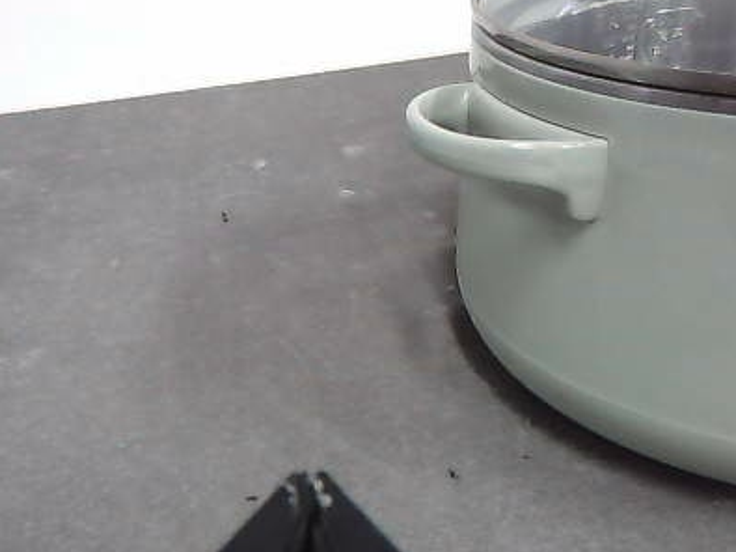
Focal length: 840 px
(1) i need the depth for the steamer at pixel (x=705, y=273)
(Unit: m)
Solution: It's roughly 0.24m from the lens.
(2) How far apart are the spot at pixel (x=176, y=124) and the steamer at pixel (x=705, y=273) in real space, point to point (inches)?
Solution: Straight line: 20in.
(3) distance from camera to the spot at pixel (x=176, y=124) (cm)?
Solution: 68cm.
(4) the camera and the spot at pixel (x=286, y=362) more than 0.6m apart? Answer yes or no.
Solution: No
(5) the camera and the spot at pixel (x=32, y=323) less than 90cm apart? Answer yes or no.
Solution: Yes
